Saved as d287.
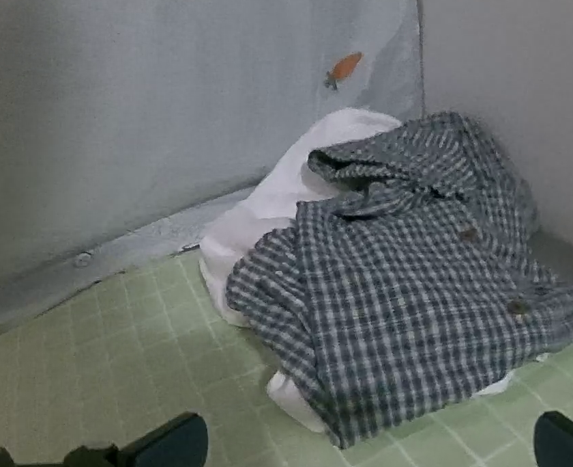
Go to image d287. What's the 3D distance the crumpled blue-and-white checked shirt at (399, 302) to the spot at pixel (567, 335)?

about 5.7 inches

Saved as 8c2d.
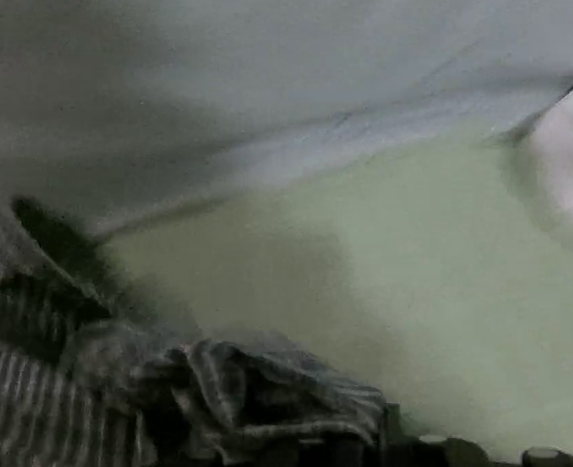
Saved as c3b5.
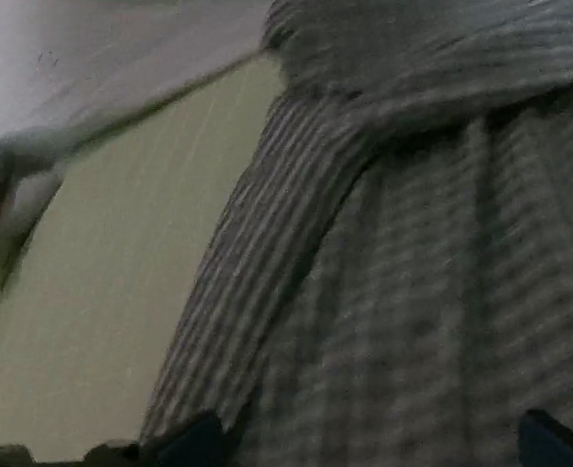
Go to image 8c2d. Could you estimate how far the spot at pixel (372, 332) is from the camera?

about 12.4 inches

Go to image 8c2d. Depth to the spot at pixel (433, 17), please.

about 16.3 inches

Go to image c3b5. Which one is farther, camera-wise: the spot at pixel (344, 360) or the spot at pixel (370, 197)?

the spot at pixel (370, 197)

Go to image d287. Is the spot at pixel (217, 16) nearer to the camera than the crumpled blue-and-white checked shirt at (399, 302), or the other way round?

the crumpled blue-and-white checked shirt at (399, 302)

